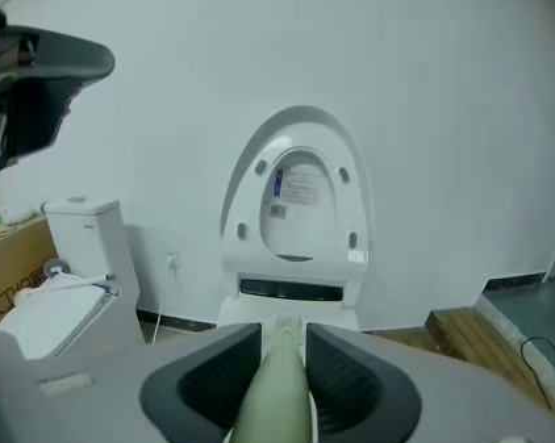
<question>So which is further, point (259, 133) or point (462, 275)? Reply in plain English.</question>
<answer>Point (462, 275), by depth.</answer>
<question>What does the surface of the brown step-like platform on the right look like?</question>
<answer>Wood planks with visible grain</answer>
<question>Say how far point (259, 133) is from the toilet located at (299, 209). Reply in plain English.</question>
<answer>approx 24.6 cm</answer>
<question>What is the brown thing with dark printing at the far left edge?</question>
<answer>A cardboard box</answer>
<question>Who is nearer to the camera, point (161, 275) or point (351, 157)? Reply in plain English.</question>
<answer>That's point (351, 157).</answer>
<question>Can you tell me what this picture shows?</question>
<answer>A gripper holds a pale green object in front of a white toilet with its seat and lid raised, with another white toilet to the left against a plain wall.</answer>
